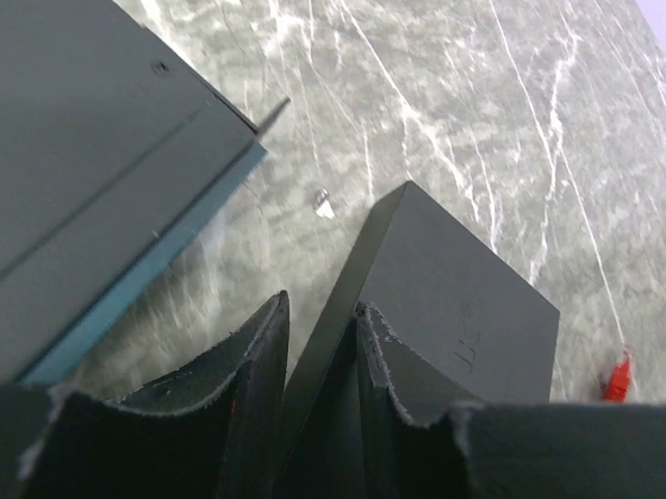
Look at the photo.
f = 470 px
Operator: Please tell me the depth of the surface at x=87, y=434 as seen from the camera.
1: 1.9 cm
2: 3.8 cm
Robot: 2
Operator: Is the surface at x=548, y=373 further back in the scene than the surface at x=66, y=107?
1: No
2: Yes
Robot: 2
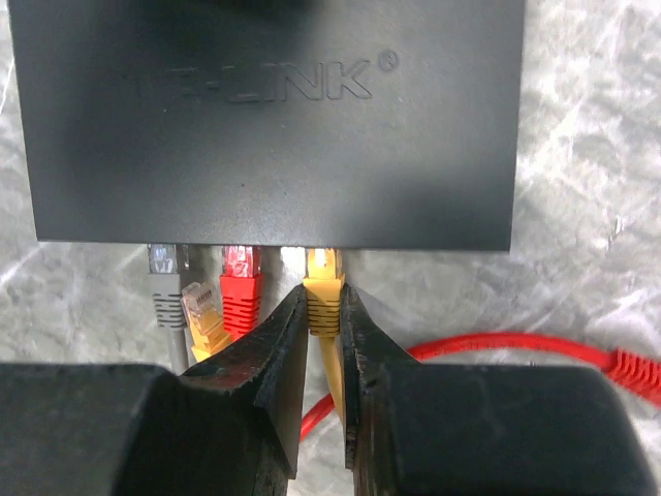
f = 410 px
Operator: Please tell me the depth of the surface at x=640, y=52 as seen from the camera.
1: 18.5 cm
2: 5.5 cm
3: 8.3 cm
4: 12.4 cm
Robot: 4
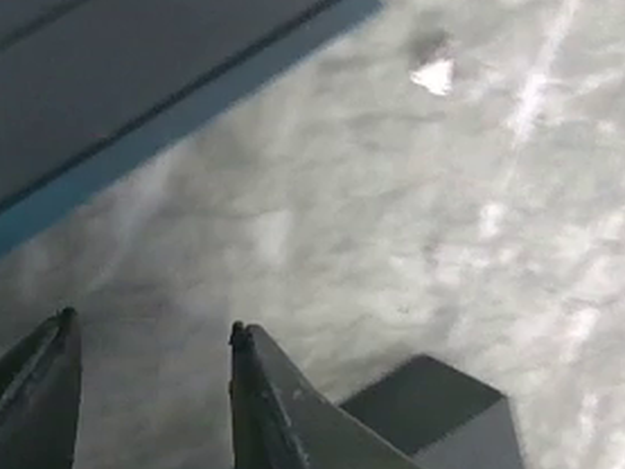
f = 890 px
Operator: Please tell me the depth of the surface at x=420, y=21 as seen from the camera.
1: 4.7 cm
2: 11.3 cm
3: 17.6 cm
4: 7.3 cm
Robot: 3
